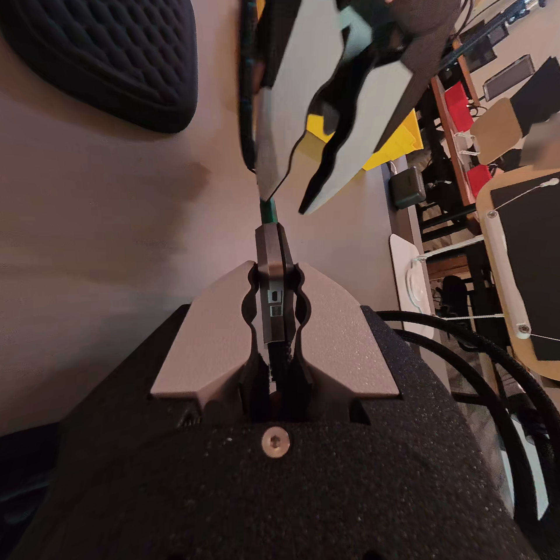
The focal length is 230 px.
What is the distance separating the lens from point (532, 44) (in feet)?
11.727

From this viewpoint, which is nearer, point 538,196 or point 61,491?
point 61,491

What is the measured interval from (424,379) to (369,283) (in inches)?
13.90

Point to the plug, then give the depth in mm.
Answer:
[269,213], 149 mm

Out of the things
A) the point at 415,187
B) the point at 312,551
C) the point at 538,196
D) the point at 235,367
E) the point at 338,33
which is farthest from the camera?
the point at 415,187

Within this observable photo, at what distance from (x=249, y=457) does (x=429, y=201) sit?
109.58 inches

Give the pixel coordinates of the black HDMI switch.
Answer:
(269, 251)

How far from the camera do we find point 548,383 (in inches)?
145.94

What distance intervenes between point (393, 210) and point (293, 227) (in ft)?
1.197

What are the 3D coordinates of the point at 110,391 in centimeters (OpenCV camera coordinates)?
(-4.5, 3.0, 6.3)

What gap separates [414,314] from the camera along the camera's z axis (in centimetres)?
16.2

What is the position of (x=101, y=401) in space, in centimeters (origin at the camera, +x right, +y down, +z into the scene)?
(-4.6, 3.1, 6.1)

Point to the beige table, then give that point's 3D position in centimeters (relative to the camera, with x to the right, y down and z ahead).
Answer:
(90,242), at (-12.7, -2.5, 15.8)

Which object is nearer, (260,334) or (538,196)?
(260,334)

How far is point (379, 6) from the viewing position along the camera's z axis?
108 mm

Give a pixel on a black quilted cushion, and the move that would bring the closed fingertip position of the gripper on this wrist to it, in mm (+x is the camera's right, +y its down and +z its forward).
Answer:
[106, 60], offset (-124, -150, 25)

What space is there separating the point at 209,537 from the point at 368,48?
19.7 cm

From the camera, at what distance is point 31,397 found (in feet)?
0.416

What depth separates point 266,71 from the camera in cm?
11.0

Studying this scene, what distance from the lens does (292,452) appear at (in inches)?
1.92

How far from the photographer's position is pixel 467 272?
230.3 cm
